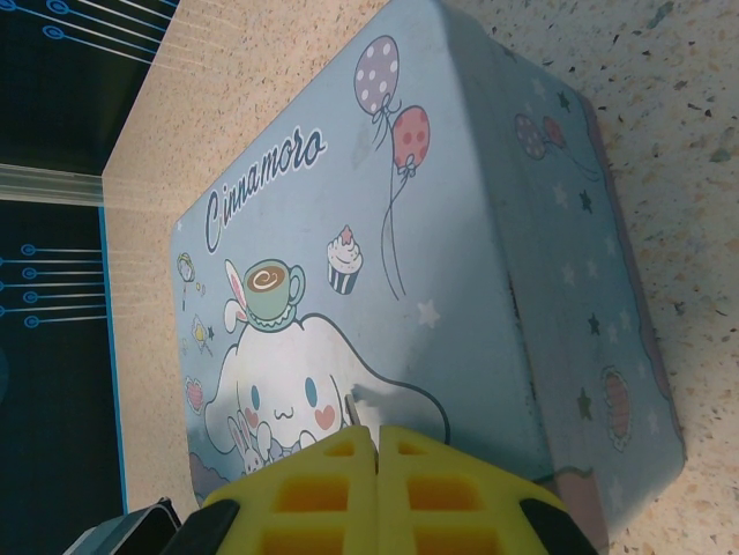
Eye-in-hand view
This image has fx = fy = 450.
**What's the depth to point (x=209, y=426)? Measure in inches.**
7.0 inches.

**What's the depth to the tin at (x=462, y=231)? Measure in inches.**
3.5 inches.

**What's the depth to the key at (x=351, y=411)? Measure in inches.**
4.5 inches.

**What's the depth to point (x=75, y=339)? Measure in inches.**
27.1 inches.

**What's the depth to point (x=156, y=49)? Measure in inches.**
19.7 inches.

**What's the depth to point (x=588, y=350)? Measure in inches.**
3.9 inches.

